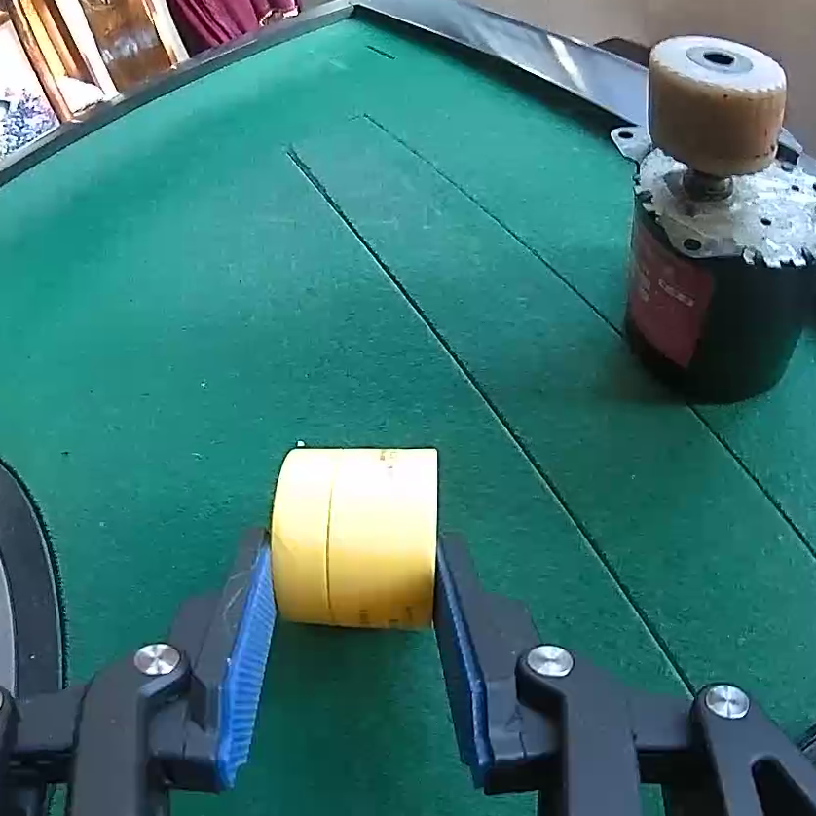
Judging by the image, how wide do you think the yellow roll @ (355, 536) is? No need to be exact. About 3 cm across.
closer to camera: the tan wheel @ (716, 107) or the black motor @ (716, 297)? Should be the tan wheel.
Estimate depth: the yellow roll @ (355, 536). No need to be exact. 11 cm.
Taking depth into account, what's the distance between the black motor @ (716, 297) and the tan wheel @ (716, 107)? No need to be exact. Roughly 5 cm.
